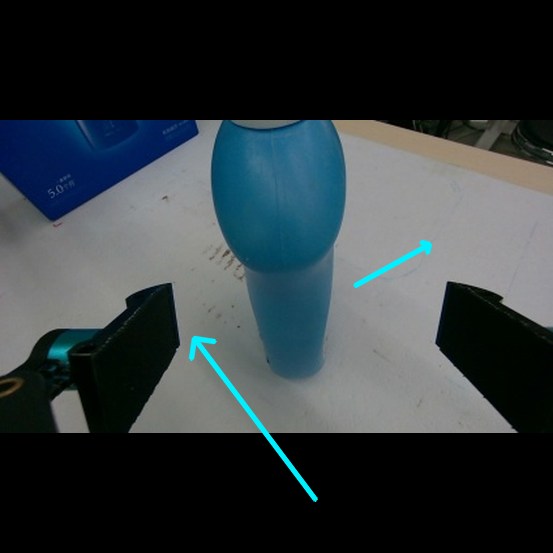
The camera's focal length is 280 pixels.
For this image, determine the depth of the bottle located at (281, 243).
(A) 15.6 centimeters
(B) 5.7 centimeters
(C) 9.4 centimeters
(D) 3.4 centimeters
C
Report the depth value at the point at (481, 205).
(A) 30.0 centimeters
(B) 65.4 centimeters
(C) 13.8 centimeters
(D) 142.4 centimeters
A
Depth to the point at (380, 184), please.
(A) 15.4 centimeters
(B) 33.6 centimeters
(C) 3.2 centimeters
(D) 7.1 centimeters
B
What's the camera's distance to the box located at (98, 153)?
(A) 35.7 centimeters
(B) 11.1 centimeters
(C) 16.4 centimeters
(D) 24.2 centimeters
A
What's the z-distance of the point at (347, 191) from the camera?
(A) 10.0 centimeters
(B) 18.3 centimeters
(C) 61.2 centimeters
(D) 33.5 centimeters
D
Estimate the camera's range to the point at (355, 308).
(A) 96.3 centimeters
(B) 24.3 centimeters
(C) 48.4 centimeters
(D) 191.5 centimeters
B
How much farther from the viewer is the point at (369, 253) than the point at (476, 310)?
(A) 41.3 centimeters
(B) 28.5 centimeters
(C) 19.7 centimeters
C
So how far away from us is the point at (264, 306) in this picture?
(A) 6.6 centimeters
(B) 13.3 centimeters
B
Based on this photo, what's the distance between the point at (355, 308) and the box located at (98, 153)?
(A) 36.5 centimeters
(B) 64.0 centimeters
A
